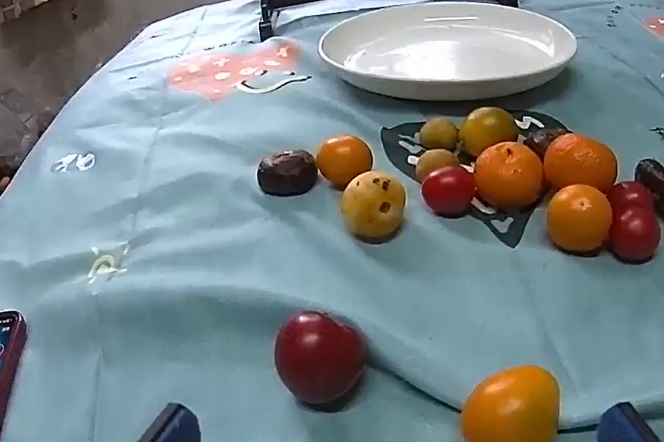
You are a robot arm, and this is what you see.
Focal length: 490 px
grip width for the red fruit located at column 319, row 356: 39 millimetres
depth to the dark brown fruit located at column 288, row 172: 316 millimetres
the glossy orange fruit located at column 509, row 413 vs the white plate closest: The glossy orange fruit
